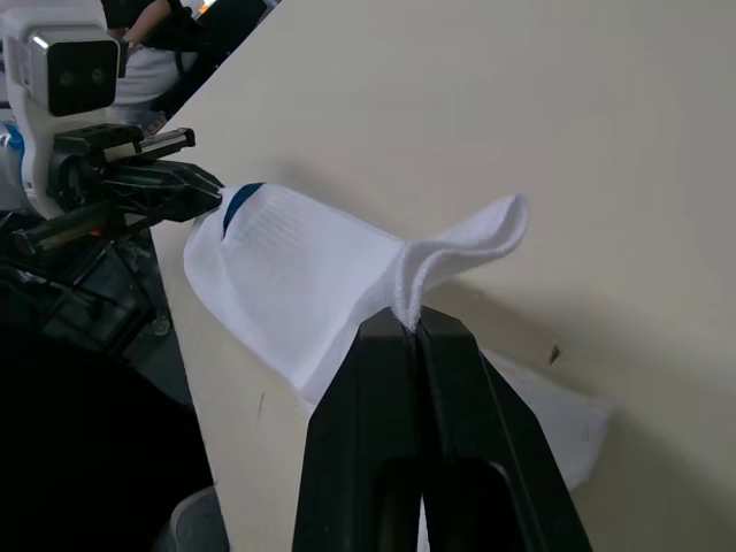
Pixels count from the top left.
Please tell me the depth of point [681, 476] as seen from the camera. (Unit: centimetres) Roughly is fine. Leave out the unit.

13

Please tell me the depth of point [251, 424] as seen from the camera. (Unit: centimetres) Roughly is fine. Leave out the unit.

23

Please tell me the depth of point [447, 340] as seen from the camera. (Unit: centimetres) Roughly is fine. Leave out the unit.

7

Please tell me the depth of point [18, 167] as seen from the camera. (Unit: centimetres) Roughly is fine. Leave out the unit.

26

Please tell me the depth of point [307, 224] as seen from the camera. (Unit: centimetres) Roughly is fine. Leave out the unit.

20

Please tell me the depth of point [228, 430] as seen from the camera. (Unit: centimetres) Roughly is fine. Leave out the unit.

24

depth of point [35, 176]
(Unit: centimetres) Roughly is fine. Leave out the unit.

25

